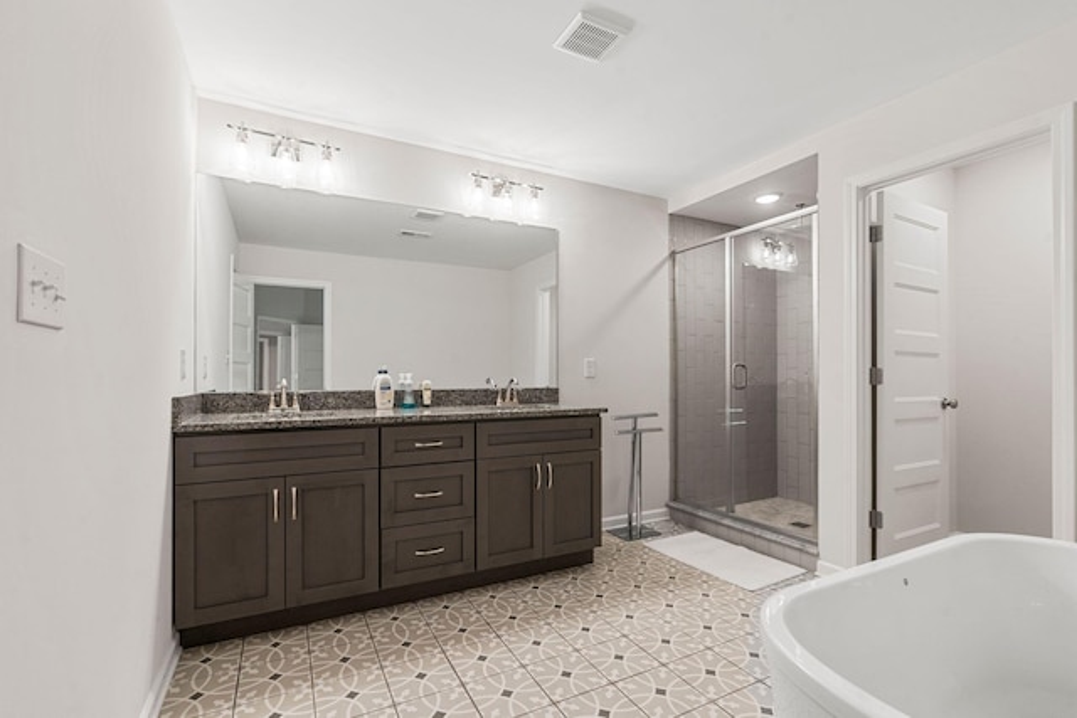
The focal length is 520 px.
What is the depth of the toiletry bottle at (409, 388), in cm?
296.7
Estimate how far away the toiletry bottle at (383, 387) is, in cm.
285.7
